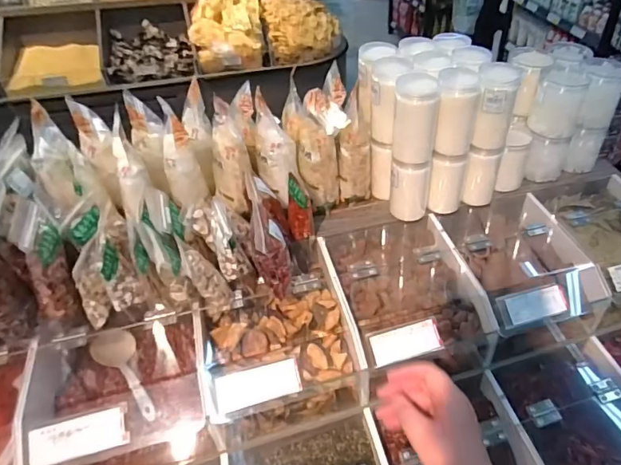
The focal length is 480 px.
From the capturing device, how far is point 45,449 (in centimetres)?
58.6

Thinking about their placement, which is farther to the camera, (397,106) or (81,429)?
(397,106)

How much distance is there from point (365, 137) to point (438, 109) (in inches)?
4.95

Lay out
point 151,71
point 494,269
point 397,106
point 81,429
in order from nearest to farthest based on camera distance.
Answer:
point 81,429, point 397,106, point 494,269, point 151,71

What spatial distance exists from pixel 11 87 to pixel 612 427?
8.427 feet

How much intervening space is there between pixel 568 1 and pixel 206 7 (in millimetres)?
1770

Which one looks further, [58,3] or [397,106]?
[58,3]

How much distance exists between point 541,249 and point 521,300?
0.141 meters

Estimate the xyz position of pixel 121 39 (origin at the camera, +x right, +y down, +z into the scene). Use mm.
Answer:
(-923, -976, 2534)

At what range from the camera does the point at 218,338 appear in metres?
0.690

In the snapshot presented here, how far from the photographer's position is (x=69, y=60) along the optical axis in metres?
2.338

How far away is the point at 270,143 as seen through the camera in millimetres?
714

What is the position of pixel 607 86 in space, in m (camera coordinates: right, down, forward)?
(0.500, -0.245, 0.726)

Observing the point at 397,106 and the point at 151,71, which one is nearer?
the point at 397,106

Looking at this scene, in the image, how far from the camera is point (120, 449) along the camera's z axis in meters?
0.625

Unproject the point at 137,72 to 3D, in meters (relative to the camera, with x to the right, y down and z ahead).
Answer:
(-0.782, -0.749, 2.345)

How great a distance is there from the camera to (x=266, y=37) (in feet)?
7.735

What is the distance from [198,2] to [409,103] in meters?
2.146

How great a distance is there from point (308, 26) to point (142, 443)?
219.1 centimetres

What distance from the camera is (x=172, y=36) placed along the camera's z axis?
2438 mm

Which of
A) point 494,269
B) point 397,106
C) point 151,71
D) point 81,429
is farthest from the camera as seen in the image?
point 151,71

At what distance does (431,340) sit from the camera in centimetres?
64.0

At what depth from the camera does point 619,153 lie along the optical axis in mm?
2270
